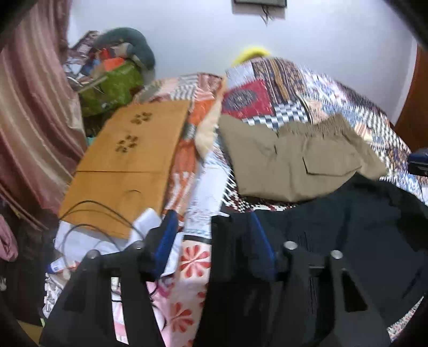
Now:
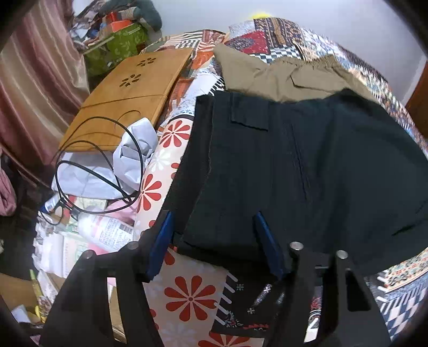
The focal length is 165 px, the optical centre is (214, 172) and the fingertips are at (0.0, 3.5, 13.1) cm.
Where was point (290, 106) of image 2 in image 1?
[305, 211]
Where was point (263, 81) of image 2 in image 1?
[275, 169]
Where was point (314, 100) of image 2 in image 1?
[328, 197]
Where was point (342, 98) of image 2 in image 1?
[355, 185]
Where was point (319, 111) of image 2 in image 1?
[333, 209]
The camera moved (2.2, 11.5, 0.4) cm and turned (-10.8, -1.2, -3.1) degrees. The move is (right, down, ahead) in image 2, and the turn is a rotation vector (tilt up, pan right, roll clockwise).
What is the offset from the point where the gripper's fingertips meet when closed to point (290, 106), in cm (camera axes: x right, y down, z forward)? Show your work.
In image 1: (305, 211)
Lens distortion: too large to triangulate
Estimated depth ≈ 18.6 cm
Right of the camera ≈ 9.8 cm
Down from the camera ≈ -8.6 cm
From the fingertips = (right, down, depth) − fingertips = (9.8, -8.6, 18.6) − (0.0, 3.5, 13.1) = (9.8, -12.1, 5.5) cm
Between the fingers? no
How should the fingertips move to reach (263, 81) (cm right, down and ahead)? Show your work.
In image 1: (275, 169)
Lens distortion: too large to triangulate
Estimated depth ≈ 23.7 cm
Right of the camera ≈ 8.2 cm
Down from the camera ≈ -15.3 cm
From the fingertips = (right, down, depth) − fingertips = (8.2, -15.3, 23.7) − (0.0, 3.5, 13.1) = (8.2, -18.8, 10.6) cm
Between the fingers? no
